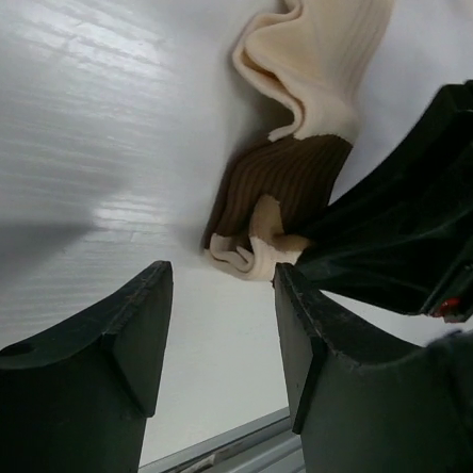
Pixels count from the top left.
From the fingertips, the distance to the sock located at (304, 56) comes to 4.2 inches.
